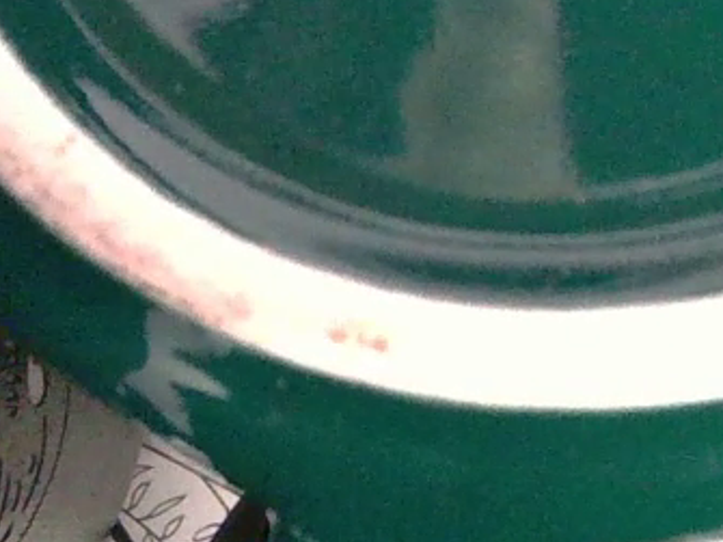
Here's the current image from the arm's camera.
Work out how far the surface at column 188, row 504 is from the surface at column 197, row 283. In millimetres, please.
Close to 99 millimetres.
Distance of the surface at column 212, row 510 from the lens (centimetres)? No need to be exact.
Around 15 centimetres.
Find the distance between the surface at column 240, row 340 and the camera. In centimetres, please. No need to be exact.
The camera is 6 centimetres from the surface at column 240, row 340.
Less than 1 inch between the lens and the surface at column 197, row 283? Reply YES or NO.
NO
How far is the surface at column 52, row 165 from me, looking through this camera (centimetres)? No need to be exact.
Its depth is about 6 centimetres.
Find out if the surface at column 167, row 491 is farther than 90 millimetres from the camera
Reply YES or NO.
YES
